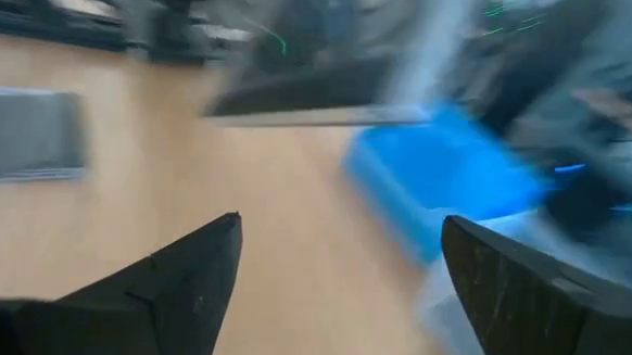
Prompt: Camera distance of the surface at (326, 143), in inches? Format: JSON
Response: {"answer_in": 19.6}

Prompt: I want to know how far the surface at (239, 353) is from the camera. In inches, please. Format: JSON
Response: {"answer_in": 9.1}

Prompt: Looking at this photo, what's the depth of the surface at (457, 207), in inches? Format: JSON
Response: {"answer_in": 13.9}

